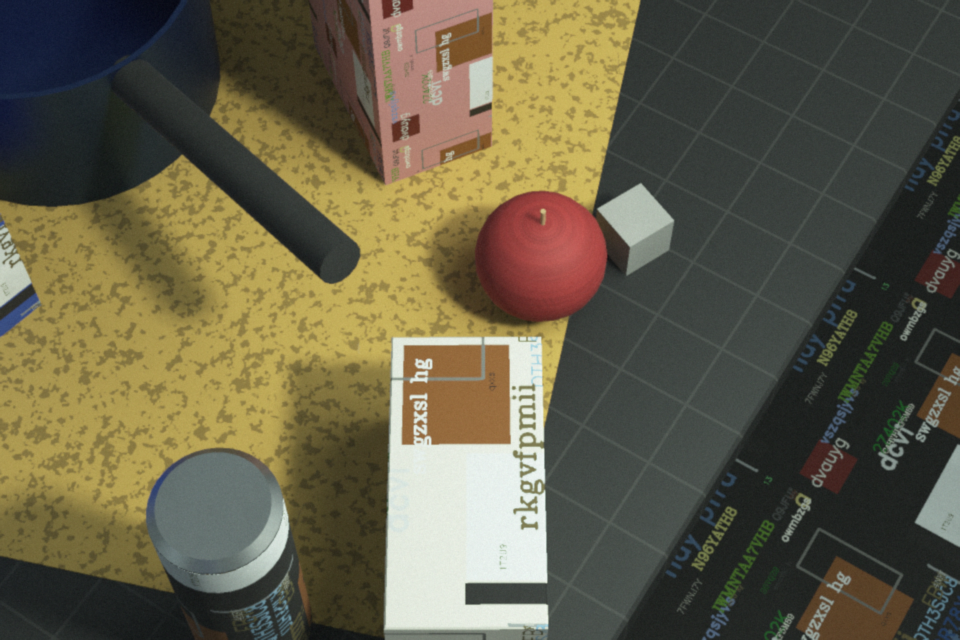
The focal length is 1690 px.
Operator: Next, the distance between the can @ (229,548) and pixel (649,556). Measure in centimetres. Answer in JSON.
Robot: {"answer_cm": 22.6}
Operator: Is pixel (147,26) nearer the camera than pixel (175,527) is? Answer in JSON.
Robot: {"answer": false}
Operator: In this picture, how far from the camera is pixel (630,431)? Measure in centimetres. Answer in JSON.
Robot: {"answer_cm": 81.4}
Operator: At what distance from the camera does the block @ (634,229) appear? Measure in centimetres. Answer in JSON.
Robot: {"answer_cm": 84.0}
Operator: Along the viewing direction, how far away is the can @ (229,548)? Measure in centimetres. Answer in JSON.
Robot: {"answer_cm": 64.0}
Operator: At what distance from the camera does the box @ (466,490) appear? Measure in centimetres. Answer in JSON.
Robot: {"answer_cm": 71.2}
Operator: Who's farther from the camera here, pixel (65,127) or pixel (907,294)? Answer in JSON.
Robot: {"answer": "pixel (907,294)"}
